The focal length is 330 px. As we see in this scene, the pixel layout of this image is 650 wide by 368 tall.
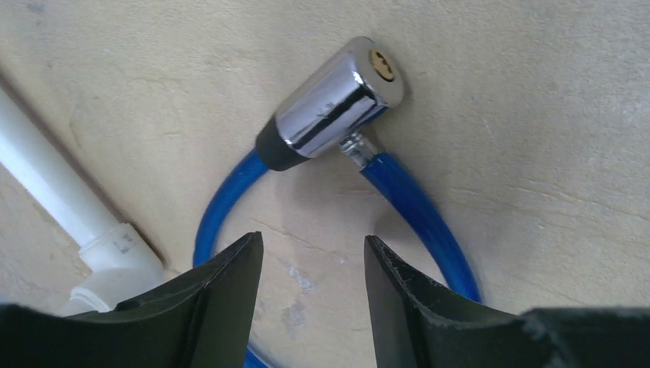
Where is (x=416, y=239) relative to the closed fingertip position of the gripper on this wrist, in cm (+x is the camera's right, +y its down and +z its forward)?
(4.7, 0.0, 0.1)

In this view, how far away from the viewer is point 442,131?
0.396ft

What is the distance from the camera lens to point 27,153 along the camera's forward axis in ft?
0.63

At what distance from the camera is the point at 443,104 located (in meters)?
0.12

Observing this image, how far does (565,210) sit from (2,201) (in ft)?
1.34

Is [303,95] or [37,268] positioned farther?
[37,268]

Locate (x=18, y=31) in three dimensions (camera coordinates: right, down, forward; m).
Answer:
(-0.165, -0.083, 0.174)

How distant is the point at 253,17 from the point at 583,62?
112 mm

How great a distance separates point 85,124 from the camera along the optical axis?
0.632 feet

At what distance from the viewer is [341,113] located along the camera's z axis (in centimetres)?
10.6

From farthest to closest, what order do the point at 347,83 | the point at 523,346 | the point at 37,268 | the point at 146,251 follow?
1. the point at 37,268
2. the point at 146,251
3. the point at 347,83
4. the point at 523,346

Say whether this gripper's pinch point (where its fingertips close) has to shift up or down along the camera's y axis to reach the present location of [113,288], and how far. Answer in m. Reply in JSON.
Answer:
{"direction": "down", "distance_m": 0.038}

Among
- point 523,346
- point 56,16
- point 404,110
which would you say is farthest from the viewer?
point 56,16

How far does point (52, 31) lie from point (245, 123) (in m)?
0.11

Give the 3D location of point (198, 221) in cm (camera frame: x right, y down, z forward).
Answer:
(-8.0, 2.1, 20.0)

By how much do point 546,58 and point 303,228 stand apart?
12.2 centimetres

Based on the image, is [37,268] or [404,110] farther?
[37,268]

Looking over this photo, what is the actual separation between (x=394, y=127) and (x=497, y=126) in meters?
0.04

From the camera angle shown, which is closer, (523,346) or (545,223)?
(523,346)

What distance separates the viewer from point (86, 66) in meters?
0.17

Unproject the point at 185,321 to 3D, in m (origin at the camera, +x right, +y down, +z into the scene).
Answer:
(-0.029, 0.027, 0.065)

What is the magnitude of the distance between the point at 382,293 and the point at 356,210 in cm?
7.1

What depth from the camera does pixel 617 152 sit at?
10.4 centimetres

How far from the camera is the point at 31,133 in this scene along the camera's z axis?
0.639ft

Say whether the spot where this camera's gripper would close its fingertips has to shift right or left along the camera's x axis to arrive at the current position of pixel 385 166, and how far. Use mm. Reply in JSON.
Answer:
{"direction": "right", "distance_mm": 29}

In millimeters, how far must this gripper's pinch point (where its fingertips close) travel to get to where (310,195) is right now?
22

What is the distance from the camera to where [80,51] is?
6.51 inches
